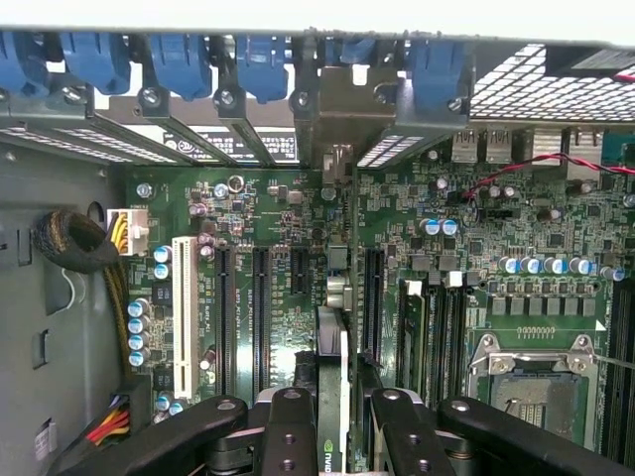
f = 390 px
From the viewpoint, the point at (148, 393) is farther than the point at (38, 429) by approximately 5.6 centimeters.
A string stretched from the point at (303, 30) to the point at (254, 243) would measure 16.0 centimeters.
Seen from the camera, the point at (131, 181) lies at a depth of 21.0 centimeters.
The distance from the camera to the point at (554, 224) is 21.8 centimeters.
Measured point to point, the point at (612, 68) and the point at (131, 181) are 20.8 centimeters apart.
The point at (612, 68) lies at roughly 8.3 centimeters from the camera.
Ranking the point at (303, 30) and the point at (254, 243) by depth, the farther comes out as the point at (254, 243).
